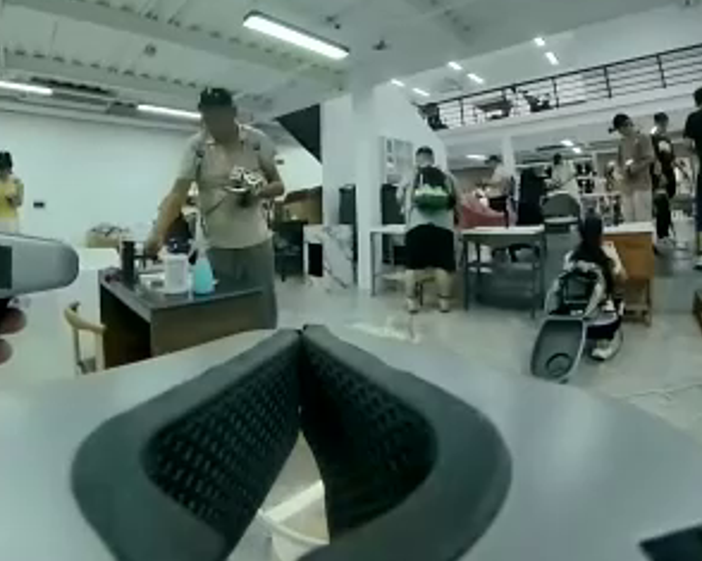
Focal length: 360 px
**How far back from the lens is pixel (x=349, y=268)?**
About 455.5 centimetres from the camera.

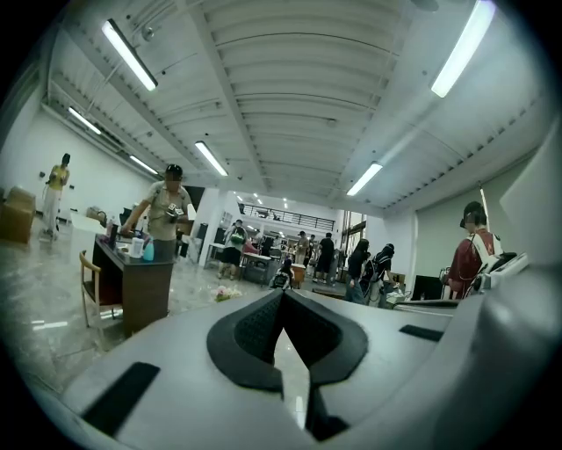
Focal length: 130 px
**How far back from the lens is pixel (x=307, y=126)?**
About 166.8 centimetres from the camera.

